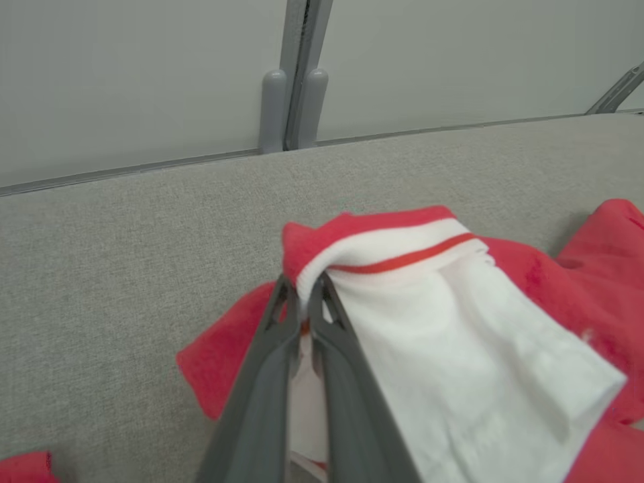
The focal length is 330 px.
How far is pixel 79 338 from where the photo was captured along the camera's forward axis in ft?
0.537

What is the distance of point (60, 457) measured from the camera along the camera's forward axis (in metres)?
0.134

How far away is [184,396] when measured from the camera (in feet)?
0.517

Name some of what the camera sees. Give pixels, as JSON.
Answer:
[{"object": "white striped band", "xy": [399, 252]}]

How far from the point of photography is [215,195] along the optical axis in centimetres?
23.8

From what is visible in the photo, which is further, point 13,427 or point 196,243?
point 196,243

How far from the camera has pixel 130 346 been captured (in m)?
0.166

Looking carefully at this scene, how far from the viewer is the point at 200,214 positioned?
0.225 m

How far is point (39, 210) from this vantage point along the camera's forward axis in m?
0.207

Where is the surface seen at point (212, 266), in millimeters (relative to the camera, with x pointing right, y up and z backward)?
(-69, -16, -202)

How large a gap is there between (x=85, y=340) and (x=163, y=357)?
0.139ft

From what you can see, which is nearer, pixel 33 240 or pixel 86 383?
pixel 86 383

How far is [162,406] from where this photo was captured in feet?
0.502

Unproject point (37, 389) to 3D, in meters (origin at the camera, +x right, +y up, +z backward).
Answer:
(-0.138, -0.072, -0.147)

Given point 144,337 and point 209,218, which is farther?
point 209,218

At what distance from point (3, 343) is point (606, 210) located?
1.359 ft

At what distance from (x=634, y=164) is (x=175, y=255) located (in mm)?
500

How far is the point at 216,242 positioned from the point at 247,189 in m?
0.053
